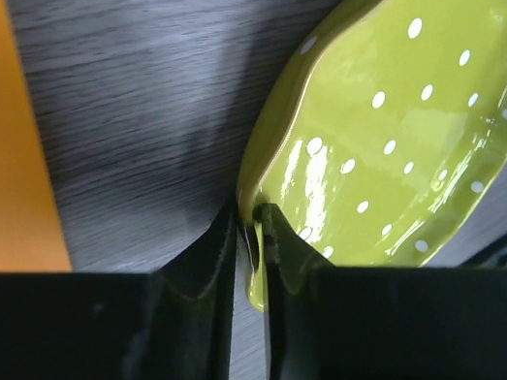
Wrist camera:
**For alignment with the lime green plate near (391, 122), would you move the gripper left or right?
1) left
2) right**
2

